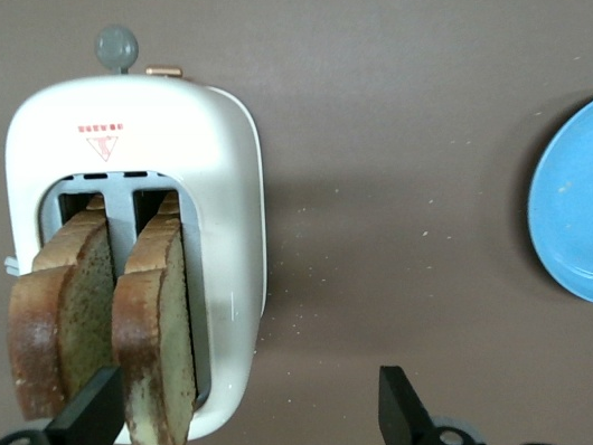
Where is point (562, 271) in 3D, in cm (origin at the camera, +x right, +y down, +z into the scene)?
(24.0, 4.4, 39.9)

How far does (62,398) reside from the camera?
178 millimetres

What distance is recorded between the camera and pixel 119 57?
0.751 ft

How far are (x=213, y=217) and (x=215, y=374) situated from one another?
93mm

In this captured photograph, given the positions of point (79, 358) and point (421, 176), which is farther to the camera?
point (421, 176)

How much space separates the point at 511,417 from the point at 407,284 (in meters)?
0.184

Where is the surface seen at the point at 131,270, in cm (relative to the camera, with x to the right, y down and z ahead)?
(-7.4, 2.1, 19.3)

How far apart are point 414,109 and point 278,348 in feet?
0.846

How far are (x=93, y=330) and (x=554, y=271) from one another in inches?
14.85

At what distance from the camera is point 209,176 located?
225 mm

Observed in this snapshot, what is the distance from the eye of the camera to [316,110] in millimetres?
376

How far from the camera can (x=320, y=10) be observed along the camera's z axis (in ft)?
1.175

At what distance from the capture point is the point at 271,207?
1.297ft

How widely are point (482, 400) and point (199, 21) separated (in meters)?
0.449

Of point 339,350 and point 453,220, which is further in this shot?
point 339,350

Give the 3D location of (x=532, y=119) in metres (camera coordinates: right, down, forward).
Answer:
(0.206, -0.091, 0.383)

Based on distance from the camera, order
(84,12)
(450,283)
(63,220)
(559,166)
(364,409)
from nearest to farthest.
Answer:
(63,220) → (84,12) → (559,166) → (450,283) → (364,409)

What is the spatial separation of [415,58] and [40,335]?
34.0cm

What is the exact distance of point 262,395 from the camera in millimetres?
439

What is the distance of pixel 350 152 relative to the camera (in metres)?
0.386

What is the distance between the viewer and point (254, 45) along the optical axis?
363mm

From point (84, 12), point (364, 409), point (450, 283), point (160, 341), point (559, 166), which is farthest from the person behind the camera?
point (364, 409)
